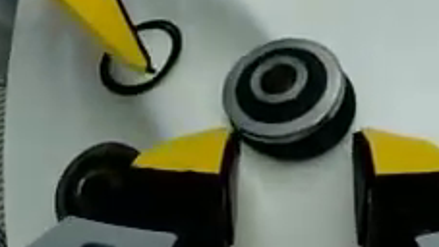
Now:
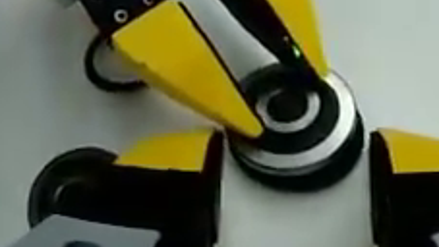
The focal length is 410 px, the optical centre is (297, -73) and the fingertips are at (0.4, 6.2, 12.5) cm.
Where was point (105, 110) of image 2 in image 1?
[122, 113]
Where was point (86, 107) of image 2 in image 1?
[103, 110]
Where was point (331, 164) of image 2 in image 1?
[320, 130]
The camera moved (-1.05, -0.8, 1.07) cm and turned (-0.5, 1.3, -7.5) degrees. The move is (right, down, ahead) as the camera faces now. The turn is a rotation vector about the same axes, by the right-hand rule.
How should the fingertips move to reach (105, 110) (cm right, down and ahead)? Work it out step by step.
Match in image 1: (122, 113)
Lens distortion: too large to triangulate
Depth by eye ≈ 14.1 cm
Right of the camera ≈ -7.8 cm
Down from the camera ≈ 7.5 cm
From the fingertips = (right, down, depth) - fingertips = (-7.8, 7.5, 14.1) - (0.4, 6.2, 12.5) = (-8.2, 1.3, 1.6) cm
Between the fingers? no
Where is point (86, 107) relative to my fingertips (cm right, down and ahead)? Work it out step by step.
Match in image 1: (103, 110)
Lens distortion: too large to triangulate
Depth by eye ≈ 14.2 cm
Right of the camera ≈ -8.8 cm
Down from the camera ≈ 7.5 cm
From the fingertips = (right, down, depth) - fingertips = (-8.8, 7.5, 14.2) - (0.4, 6.2, 12.5) = (-9.2, 1.3, 1.7) cm
Between the fingers? no
